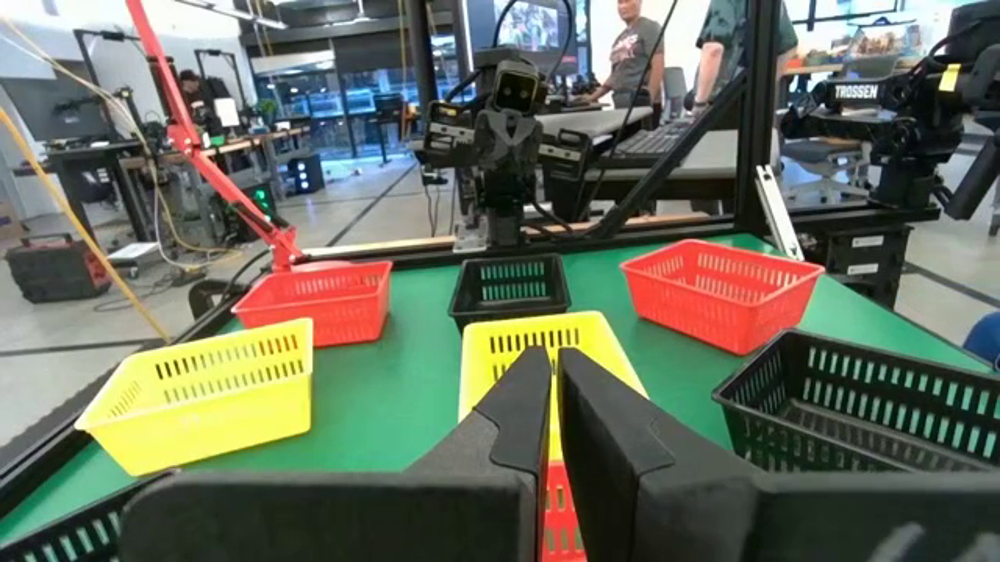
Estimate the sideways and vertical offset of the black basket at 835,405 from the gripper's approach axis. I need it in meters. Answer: right 0.223 meters, down 0.144 meters
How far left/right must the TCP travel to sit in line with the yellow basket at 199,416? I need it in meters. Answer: left 0.234 meters
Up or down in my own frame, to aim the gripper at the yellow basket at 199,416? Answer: down
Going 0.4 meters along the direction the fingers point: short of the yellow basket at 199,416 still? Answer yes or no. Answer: no
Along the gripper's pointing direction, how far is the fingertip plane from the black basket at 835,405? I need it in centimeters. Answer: 20.9 centimeters
